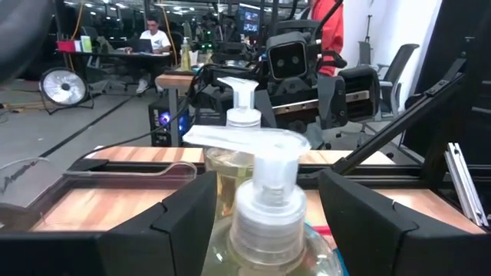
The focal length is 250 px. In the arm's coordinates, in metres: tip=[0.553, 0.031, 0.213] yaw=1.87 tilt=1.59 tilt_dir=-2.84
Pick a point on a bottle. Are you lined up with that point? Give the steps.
Bottle: pixel (265, 244)
Where the gripper would land if it went straight down: below the picture
Error right in the picture ≈ -0.004 m
Error up in the picture ≈ -0.029 m, after correcting for the viewing angle (in raw pixels, the point is above the landing spot)
Picture right, in the arm's axes = (cos(yaw), sin(yaw)) = (cos(1.87), sin(1.87)) = (-0.295, 0.956)
Picture up, in the arm's axes = (-sin(yaw), cos(yaw)) = (-0.956, -0.295)
Move = error right * picture right + error up * picture up = -0.004 * (-0.295, 0.956) + (-0.029) * (-0.956, -0.295) = (0.029, 0.005) m
Target = tip + move = (0.553, 0.031) + (0.029, 0.005) = (0.582, 0.036) m
Length of the move = sqrt(0.029^2 + 0.005^2) = 0.029 m
Lined up (within 0.02 m)? 0.029 >= 0.02, so no
